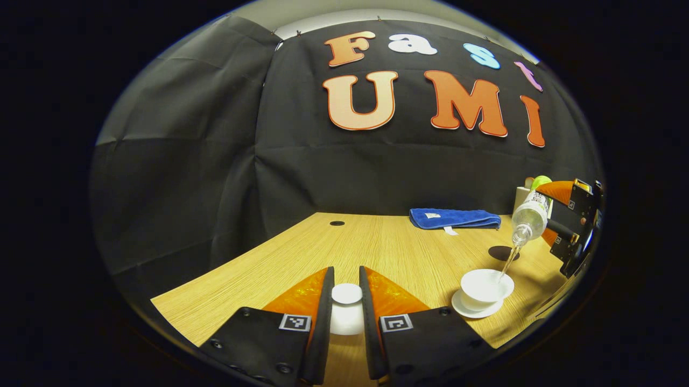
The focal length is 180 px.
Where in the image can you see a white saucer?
[476,314]

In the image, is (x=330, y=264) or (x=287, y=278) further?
(x=330, y=264)

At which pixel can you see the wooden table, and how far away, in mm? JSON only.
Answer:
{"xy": [301, 246], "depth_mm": 386}

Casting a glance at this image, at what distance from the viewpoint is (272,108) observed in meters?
0.60

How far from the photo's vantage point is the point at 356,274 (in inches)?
11.05

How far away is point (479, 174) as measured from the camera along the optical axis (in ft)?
1.60

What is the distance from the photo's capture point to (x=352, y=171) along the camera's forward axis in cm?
64.3

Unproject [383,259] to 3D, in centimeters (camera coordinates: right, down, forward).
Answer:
(8.4, 15.2, 33.5)

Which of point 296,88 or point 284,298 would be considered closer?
point 284,298

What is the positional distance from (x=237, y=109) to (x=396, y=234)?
74.4 cm

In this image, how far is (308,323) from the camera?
6.1 cm

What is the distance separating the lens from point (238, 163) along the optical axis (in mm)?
532

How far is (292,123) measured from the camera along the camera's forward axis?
2.054 feet

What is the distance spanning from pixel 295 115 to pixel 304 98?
0.10 meters

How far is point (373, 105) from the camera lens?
556mm

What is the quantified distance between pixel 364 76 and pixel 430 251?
2.373 feet

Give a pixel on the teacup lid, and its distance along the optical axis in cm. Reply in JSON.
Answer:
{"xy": [346, 294], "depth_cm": 10.1}

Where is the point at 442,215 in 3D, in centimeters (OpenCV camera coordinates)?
(35.2, 7.6, 54.3)

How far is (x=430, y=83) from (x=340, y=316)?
0.75 meters

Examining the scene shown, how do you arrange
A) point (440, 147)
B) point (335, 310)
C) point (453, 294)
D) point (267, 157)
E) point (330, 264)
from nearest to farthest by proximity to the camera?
point (335, 310) → point (453, 294) → point (330, 264) → point (440, 147) → point (267, 157)
